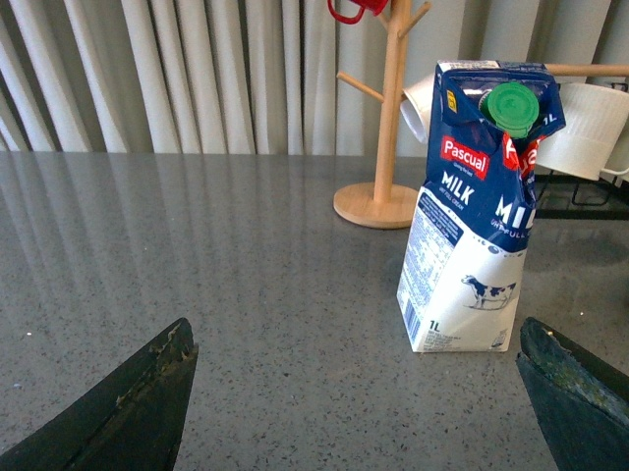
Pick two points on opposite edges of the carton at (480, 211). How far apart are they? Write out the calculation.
Physical size ~ 19.9 cm
Opposite edges: (456, 350), (506, 63)
Size in the image = sqrt((506 - 456)**2 + (350 - 63)**2) = 291 px
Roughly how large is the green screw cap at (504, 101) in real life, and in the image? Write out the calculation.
Physical size ~ 2.9 cm
Opposite edges: (490, 91), (532, 122)
Size in the image = sqrt((532 - 490)**2 + (122 - 91)**2) = 52 px
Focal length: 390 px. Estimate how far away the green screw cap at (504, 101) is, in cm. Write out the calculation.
Distance = focal length * physical size / size in the image = 390 * 2.9 / 52 = 21.8 cm
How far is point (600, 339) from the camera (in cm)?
31.7
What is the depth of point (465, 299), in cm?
25.8
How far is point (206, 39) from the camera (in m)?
0.622
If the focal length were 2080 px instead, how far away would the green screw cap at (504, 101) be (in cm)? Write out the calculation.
Distance = focal length * physical size / size in the image = 2080 * 2.9 / 52 = 116.0 cm
